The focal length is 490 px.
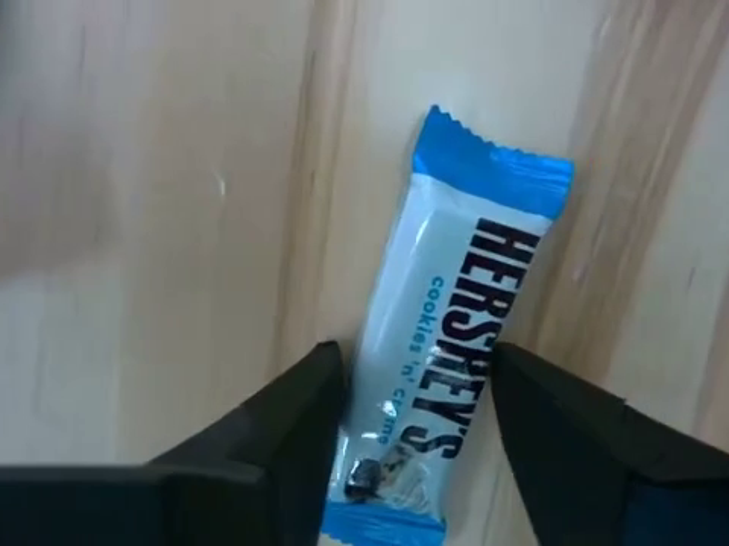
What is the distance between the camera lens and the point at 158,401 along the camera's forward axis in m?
0.094

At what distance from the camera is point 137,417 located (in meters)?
0.095

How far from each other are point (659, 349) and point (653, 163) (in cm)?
3.7

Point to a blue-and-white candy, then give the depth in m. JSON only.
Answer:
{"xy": [451, 326], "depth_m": 0.088}

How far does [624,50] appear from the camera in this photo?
0.085 m

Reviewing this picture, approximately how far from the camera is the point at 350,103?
85 mm

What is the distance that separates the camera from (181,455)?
0.197ft

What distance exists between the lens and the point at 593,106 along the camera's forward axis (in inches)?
3.41

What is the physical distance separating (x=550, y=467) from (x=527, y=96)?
0.063 meters

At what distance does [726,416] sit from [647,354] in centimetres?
2.5

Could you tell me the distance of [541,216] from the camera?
0.083 meters

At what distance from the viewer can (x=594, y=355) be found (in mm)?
97

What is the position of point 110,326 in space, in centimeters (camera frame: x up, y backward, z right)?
(-1.0, -9.1, -4.7)

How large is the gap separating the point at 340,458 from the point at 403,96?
68 millimetres

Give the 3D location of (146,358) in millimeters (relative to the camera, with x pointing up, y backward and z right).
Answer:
(-16, -92, -41)
